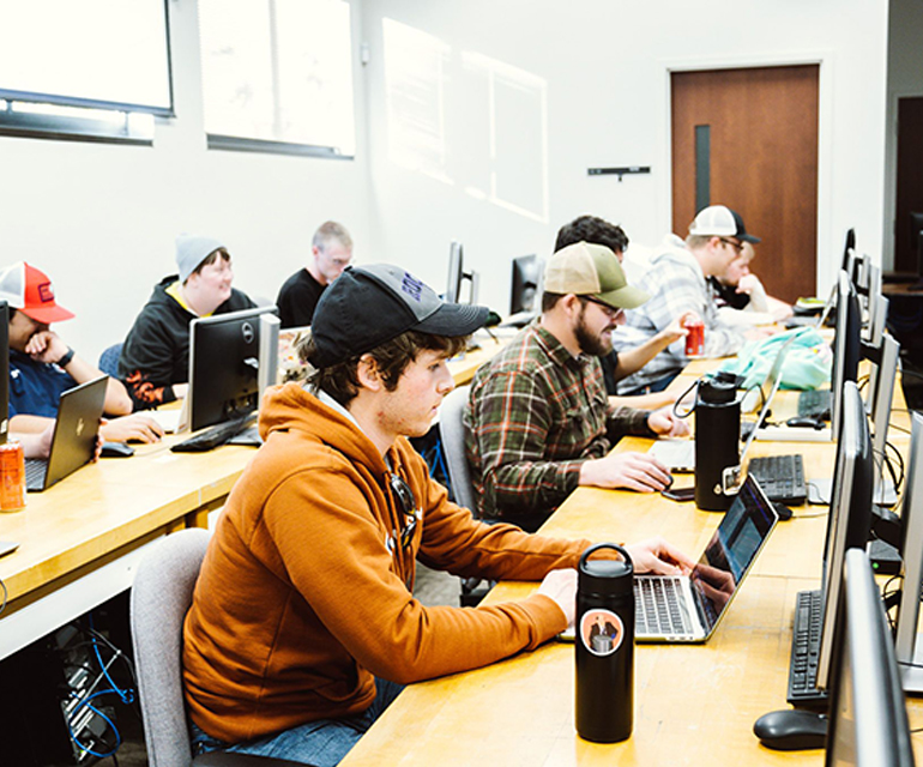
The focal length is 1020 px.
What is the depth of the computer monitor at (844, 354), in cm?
242.6
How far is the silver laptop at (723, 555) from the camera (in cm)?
158.1
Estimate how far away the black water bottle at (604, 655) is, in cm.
118.8
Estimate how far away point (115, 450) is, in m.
2.94
